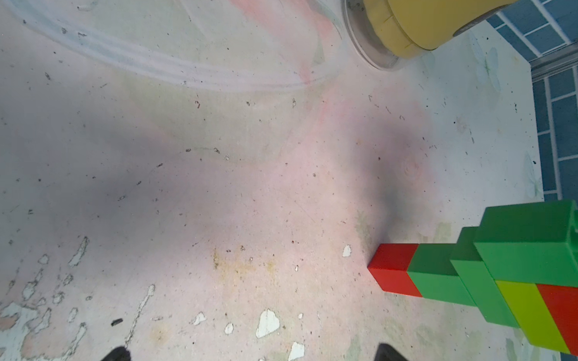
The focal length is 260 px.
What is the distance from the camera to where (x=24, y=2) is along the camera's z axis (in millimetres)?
135

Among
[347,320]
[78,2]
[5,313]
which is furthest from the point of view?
[347,320]

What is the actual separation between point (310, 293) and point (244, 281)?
0.207 feet

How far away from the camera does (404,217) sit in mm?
311

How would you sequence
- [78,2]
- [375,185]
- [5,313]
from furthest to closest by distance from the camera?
[375,185]
[78,2]
[5,313]

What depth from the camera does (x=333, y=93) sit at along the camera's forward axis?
0.28 meters

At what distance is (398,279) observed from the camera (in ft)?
0.80

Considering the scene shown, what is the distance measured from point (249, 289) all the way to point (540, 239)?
171 mm

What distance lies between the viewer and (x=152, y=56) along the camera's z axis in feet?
0.57

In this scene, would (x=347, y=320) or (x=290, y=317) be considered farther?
(x=347, y=320)

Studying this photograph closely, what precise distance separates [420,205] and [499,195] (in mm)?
224

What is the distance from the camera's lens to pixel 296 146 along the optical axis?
9.27 inches

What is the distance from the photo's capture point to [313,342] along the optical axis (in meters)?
0.21

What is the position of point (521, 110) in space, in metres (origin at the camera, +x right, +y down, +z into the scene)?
(0.442, -0.123, 0.588)

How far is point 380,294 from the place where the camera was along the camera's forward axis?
267mm

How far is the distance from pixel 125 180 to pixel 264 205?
3.98 inches

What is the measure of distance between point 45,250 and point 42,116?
0.228ft

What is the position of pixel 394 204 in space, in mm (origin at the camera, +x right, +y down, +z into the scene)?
(112, 26, 303)

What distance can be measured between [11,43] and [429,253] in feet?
1.02

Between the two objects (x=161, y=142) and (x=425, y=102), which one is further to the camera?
(x=425, y=102)

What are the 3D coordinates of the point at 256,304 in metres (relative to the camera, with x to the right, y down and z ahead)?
(-0.025, 0.087, 0.187)

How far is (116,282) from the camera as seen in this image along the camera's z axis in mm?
137

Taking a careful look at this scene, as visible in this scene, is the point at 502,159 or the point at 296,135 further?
the point at 502,159
